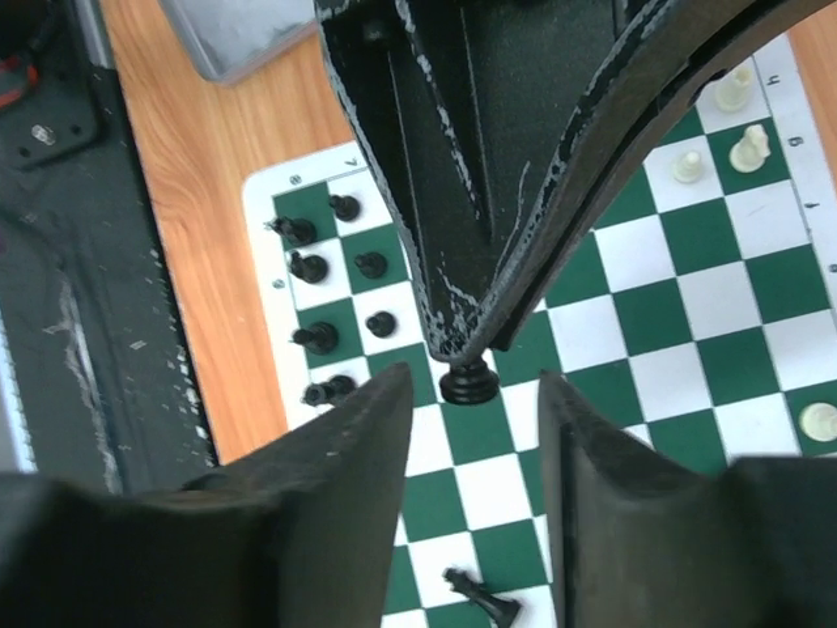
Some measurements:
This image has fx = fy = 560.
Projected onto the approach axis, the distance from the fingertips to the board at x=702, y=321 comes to 11.1 cm.
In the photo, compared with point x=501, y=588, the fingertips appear higher.
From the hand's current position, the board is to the right.
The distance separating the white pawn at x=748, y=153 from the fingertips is 23.1 cm.
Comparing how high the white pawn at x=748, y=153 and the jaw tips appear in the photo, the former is higher.
